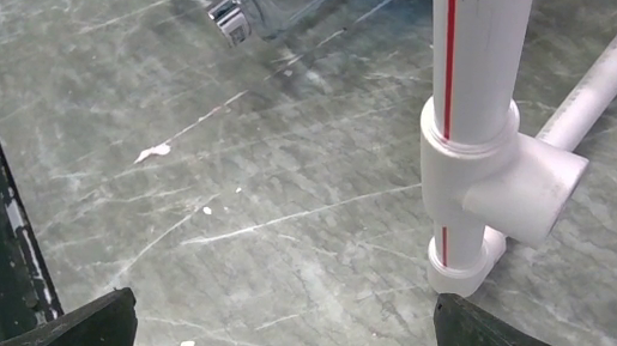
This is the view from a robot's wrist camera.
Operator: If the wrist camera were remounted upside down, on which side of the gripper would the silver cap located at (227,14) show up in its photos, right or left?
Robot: right
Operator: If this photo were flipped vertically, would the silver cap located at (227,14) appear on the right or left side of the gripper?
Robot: left
